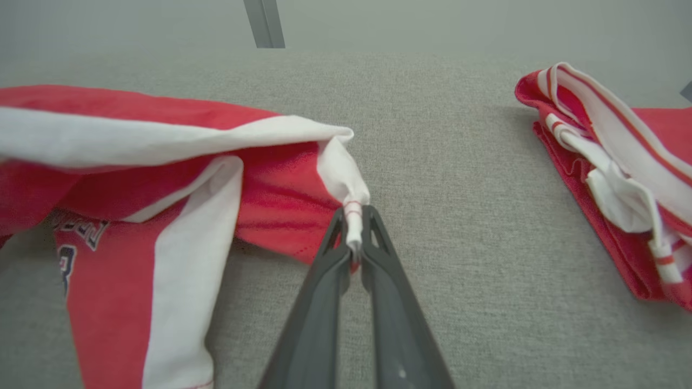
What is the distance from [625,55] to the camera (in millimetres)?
523

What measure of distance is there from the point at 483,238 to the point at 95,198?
20.3 cm

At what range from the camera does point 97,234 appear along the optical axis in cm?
12.5

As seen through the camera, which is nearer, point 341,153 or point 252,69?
point 341,153

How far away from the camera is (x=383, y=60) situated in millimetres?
299

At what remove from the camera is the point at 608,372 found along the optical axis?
0.372 feet

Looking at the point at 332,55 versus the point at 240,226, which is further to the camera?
the point at 332,55

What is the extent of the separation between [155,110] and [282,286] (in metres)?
0.10

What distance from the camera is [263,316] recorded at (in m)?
0.13

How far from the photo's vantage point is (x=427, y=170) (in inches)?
7.26

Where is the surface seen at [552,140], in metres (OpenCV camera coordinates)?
(0.149, -0.038, 0.188)

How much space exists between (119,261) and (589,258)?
24.0 cm

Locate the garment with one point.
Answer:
[162,157]

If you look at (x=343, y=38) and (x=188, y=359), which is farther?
(x=343, y=38)

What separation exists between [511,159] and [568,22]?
0.55 metres

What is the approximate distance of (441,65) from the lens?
288 millimetres

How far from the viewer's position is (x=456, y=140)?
0.20 m

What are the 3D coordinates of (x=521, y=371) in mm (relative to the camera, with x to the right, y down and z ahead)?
(79, 79, 116)
